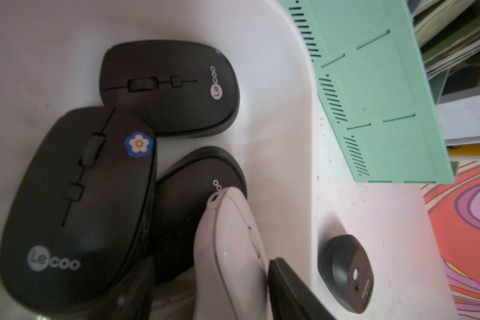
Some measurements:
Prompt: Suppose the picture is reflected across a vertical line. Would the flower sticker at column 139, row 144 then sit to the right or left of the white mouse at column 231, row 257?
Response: right

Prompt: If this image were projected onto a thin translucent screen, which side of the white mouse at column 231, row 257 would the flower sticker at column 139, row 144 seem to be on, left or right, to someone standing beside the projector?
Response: left

